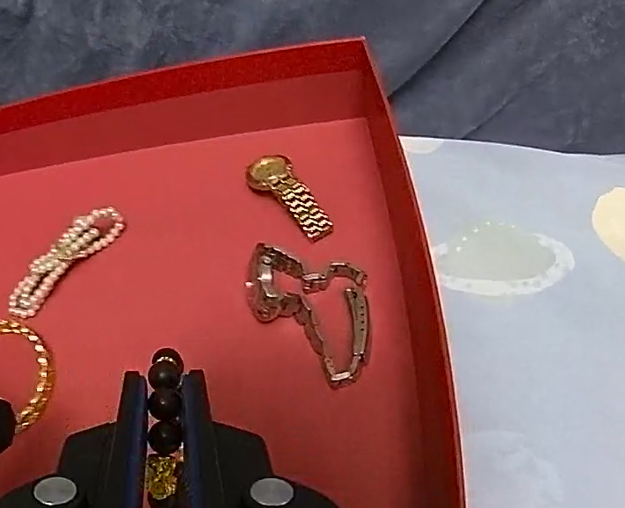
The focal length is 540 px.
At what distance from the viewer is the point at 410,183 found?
0.188 metres

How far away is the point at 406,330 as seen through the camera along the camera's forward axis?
210mm

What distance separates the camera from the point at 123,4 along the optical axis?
1.959 ft

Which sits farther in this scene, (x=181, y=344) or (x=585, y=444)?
(x=181, y=344)

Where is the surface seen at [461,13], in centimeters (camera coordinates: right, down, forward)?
(19.3, -27.7, 58.6)

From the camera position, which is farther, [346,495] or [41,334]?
[41,334]

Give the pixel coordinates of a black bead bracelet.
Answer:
(164, 430)

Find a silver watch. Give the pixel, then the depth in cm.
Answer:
(308, 304), 21.5 cm

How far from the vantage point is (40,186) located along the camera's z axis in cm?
27.2

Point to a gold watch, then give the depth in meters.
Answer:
[291, 194], 0.237 meters

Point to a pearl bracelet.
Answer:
(67, 258)

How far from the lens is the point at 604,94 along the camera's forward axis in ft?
2.053

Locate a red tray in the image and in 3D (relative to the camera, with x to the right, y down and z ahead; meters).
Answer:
(192,261), at (-0.053, 0.003, 0.238)

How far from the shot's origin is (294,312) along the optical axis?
0.216 m

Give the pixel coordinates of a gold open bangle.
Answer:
[10, 366]

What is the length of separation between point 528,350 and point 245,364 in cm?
11.4

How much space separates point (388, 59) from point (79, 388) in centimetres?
55.1

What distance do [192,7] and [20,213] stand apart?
0.441 meters

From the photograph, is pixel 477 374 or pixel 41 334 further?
pixel 41 334

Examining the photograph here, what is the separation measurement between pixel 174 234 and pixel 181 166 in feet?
0.141

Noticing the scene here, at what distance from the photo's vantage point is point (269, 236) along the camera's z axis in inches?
9.49

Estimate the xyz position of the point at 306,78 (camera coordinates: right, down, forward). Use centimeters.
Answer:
(0.0, -8.4, 25.4)

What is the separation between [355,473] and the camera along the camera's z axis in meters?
0.181
